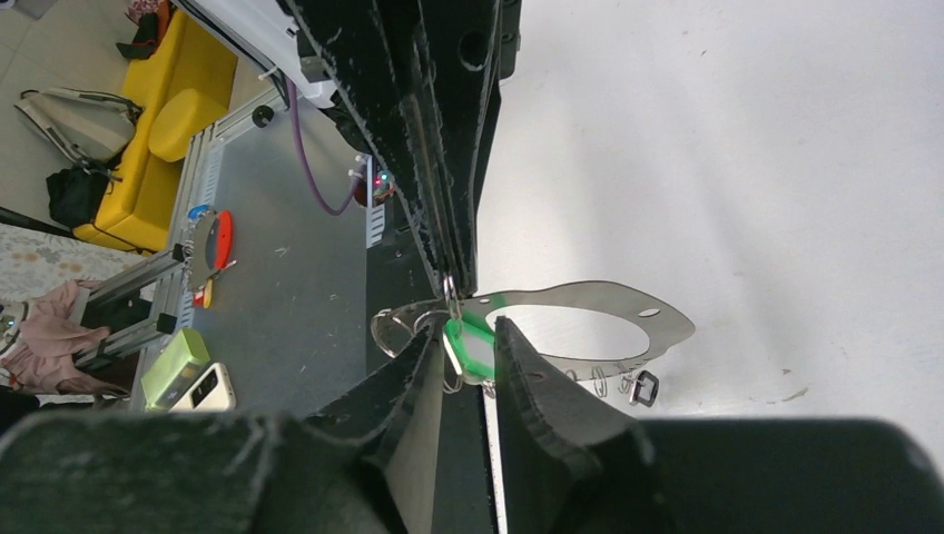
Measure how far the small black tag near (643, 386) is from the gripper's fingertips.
267 mm
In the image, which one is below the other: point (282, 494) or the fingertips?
point (282, 494)
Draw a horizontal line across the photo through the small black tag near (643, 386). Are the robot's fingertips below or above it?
above
